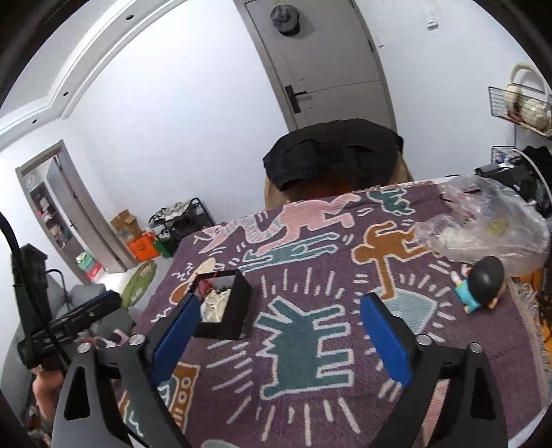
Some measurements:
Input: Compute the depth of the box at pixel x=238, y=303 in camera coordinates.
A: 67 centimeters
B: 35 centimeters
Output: B
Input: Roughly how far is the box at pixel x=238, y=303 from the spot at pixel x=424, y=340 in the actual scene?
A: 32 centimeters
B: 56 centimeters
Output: A
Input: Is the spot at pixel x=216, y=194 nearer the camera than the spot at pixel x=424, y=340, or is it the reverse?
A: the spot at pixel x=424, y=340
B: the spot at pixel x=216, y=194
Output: A
